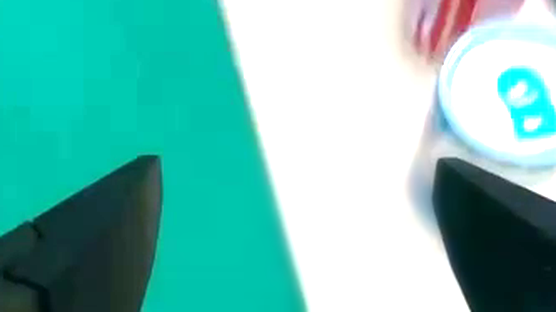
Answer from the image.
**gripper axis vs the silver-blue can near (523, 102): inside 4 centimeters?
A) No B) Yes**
A

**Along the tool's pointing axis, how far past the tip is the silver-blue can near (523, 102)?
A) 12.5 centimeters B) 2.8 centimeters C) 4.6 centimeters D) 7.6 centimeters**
D

